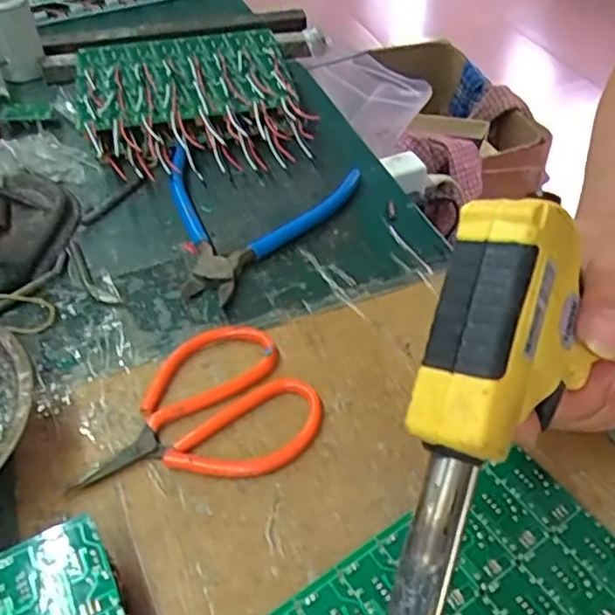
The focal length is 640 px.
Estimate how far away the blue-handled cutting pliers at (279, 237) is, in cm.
41.8
